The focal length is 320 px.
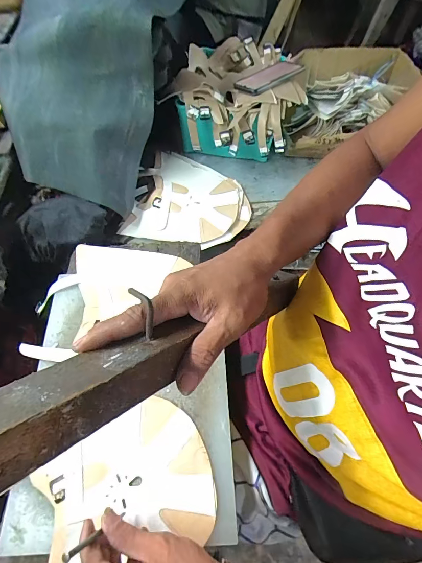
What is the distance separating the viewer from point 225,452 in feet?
1.364

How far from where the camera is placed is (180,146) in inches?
35.43

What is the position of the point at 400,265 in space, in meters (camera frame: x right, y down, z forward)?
(0.155, -0.013, 0.260)

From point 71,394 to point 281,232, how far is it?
22.5 centimetres

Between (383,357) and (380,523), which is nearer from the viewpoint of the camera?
(383,357)

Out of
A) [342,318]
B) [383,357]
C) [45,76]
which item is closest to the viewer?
[383,357]

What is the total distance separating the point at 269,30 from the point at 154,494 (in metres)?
1.234

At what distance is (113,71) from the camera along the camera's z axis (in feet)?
2.038

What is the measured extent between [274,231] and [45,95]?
57.1cm

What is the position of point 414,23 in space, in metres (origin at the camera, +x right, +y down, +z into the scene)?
(1.148, -1.454, 1.791)

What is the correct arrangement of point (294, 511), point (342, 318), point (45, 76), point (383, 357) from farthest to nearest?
point (45, 76) → point (294, 511) → point (342, 318) → point (383, 357)

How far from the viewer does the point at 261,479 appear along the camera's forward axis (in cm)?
42.1

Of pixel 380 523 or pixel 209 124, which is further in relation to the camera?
pixel 209 124

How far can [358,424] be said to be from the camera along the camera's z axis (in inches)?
11.57

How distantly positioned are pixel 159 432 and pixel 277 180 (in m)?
0.638

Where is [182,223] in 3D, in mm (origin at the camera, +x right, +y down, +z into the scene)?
(-63, -128, 702)

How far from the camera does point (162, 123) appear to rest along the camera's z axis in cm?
78.5

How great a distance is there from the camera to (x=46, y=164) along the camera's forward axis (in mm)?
602

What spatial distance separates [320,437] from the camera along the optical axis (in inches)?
13.95

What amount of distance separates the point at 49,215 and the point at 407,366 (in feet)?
1.962

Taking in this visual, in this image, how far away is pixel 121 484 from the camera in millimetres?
392

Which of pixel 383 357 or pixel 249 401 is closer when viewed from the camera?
pixel 383 357

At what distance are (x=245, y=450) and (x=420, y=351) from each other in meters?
0.297
